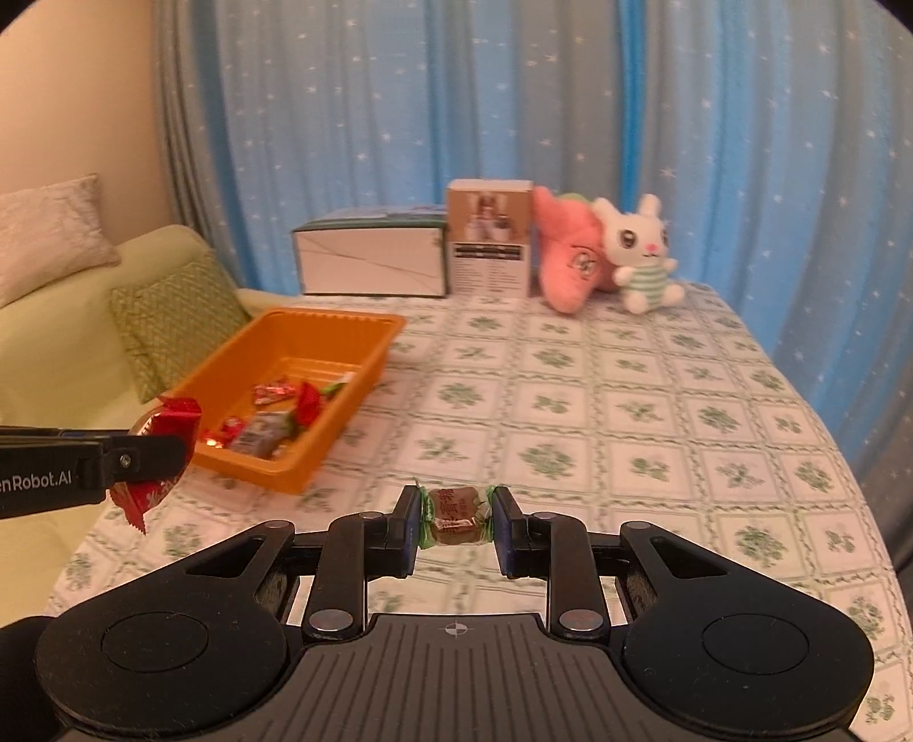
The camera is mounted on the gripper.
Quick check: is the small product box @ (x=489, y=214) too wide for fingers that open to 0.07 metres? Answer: Yes.
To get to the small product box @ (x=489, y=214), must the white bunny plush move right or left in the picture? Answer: left
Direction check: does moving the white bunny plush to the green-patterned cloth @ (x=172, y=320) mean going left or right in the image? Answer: left
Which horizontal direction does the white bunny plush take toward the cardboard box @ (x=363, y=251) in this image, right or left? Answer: left
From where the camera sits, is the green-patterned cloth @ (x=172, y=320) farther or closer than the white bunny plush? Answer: farther
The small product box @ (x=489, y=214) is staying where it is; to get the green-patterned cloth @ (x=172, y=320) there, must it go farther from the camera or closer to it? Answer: closer
